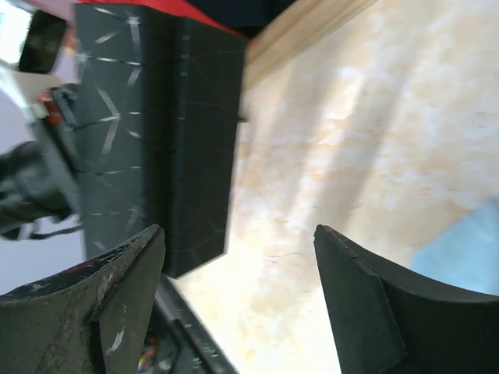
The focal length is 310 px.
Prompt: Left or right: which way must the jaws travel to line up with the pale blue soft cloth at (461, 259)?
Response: right

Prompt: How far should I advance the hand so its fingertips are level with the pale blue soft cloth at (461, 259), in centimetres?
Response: around 1.9 centimetres

